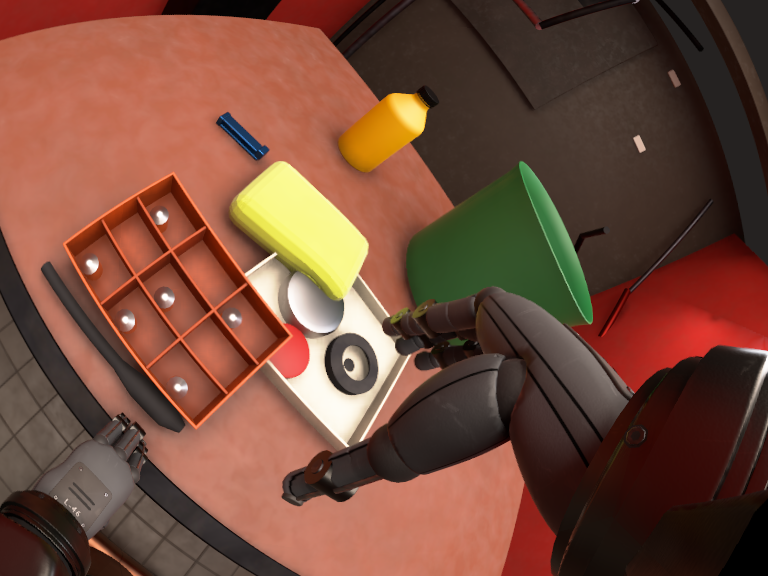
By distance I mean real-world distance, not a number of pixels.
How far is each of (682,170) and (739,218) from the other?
0.690 meters

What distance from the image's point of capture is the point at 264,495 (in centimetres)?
31.7

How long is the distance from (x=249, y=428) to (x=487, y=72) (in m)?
2.475

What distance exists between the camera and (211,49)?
0.483m

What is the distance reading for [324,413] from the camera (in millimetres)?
418

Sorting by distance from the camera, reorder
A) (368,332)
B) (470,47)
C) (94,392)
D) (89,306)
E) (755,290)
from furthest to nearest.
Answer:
(470,47), (755,290), (368,332), (89,306), (94,392)

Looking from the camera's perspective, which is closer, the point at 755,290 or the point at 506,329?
the point at 506,329

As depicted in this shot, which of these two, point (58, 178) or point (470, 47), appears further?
point (470, 47)

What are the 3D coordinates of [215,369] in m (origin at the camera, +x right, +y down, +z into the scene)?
(-0.179, 0.086, 0.321)

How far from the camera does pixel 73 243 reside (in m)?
0.226

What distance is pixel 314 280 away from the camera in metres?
0.451

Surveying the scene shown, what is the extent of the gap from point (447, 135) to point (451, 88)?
0.365m

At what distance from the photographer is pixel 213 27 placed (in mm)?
504

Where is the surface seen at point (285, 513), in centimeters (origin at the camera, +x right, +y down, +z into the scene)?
(-11.6, 26.5, 32.3)

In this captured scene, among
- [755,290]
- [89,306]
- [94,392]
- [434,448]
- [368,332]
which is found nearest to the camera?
[434,448]

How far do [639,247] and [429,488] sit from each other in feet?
8.360

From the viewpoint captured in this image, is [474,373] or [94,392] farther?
[94,392]

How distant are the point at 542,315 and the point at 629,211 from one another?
266.1 cm

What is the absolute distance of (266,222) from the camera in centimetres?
40.4

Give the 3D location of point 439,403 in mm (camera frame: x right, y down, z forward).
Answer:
(13, 28, 78)

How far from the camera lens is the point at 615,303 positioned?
2164mm

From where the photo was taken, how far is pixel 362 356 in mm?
506

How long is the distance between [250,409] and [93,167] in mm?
354
